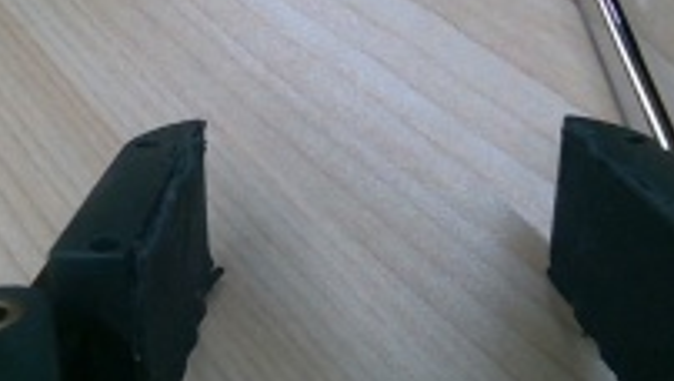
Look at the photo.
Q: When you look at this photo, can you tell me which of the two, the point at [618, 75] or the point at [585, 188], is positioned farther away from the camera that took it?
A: That would be the point at [618, 75].
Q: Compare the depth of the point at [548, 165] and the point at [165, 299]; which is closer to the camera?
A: The point at [165, 299] is nearer.
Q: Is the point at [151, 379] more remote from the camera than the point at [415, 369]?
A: no
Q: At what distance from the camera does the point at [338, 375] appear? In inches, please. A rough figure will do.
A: 4 inches or so.
